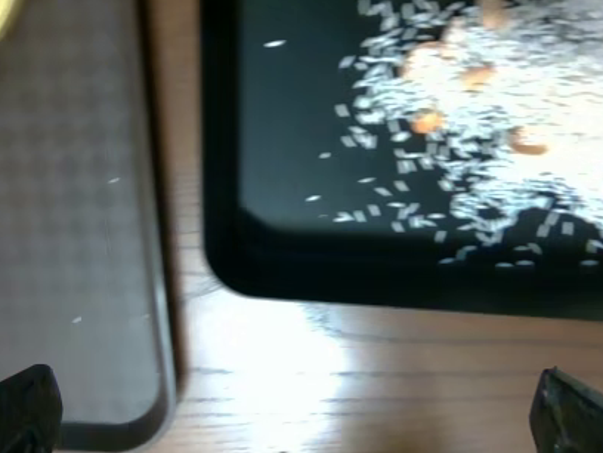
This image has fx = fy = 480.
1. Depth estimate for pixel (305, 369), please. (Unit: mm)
The camera is 283 millimeters from pixel (305, 369).
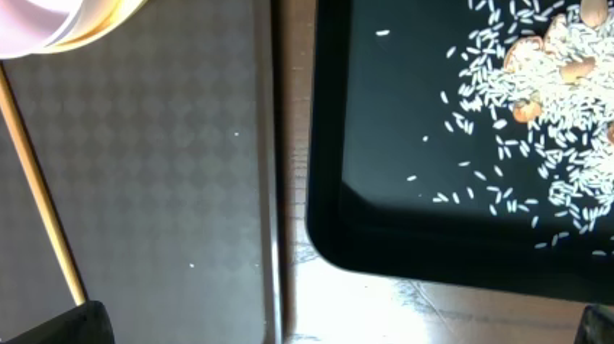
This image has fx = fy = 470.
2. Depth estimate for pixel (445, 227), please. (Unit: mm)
The camera is 257 millimeters from pixel (445, 227).
